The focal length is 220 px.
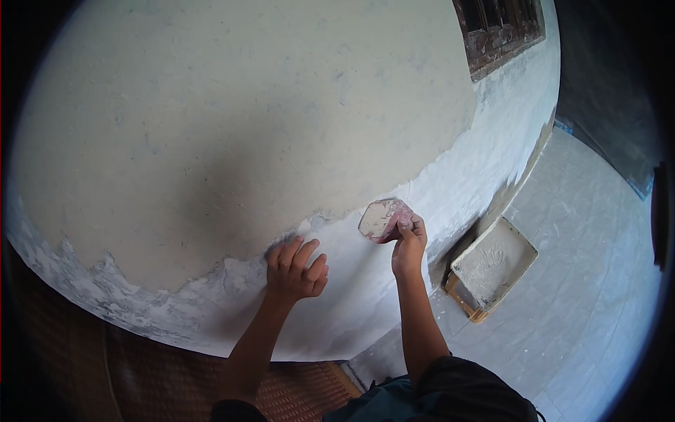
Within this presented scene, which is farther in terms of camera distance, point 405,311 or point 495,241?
point 495,241

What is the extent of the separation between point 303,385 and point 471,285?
876 millimetres

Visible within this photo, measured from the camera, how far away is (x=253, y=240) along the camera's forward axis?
0.30 meters

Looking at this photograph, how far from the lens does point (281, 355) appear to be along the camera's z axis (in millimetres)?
637

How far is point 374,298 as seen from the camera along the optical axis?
0.71 meters

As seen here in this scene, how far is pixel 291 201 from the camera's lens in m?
0.30

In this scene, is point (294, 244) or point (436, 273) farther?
point (436, 273)

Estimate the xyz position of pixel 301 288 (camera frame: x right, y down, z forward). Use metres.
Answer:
(-0.058, 0.118, 0.339)

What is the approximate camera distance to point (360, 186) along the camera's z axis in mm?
355

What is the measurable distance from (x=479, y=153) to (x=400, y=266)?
1.459 ft

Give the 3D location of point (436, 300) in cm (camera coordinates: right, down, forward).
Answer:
(62.8, 52.7, 118.3)

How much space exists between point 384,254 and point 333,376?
1.03m

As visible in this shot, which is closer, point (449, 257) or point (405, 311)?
point (405, 311)

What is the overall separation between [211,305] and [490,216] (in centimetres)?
133.9

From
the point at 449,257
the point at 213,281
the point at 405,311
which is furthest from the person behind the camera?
the point at 449,257

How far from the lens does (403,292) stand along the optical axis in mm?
381

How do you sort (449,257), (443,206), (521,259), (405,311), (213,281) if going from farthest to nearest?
(449,257)
(521,259)
(443,206)
(405,311)
(213,281)

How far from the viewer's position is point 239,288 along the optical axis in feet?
1.14

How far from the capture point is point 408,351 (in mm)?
330

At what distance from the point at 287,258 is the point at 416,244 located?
0.23 m

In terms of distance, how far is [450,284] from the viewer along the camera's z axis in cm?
106.6

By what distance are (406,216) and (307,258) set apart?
227mm

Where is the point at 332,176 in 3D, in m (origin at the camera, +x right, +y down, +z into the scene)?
(-0.007, -0.058, 0.314)
